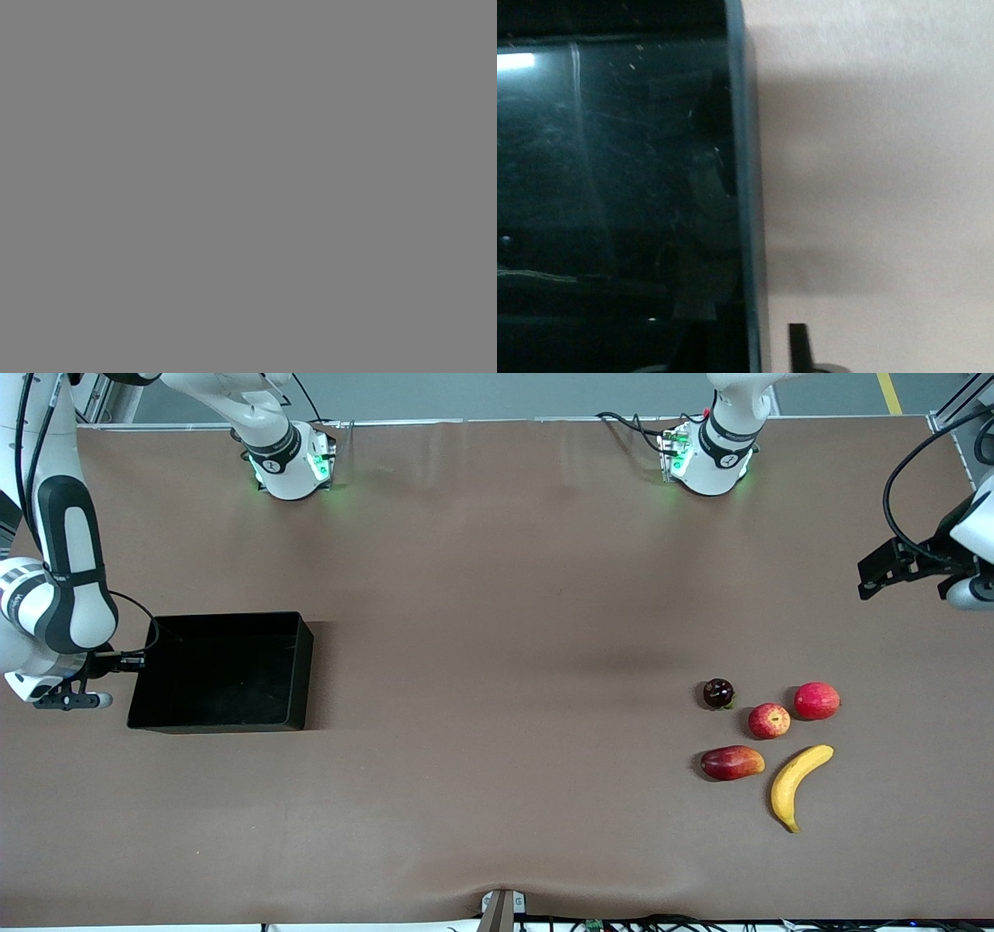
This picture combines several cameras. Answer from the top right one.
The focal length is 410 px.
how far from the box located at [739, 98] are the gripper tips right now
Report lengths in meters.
0.101 metres
